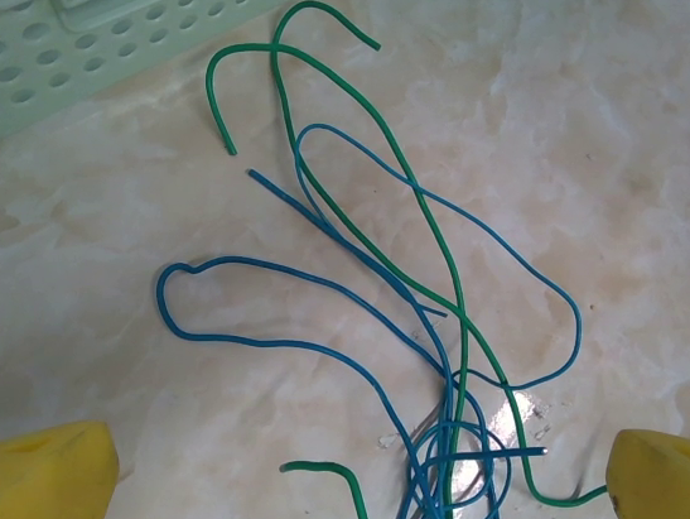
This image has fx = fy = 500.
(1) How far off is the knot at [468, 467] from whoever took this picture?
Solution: 8.8in.
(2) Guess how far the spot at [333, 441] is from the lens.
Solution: 8.4in.
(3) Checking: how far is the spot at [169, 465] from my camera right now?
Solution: 7.7in.
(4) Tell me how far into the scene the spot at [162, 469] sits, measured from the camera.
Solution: 7.7in.
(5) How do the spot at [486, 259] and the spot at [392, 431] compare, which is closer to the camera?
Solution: The spot at [392, 431].
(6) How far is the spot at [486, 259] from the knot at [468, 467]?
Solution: 4.0in.
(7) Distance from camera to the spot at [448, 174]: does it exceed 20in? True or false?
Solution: False.
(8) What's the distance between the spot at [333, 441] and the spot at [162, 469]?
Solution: 2.7in.
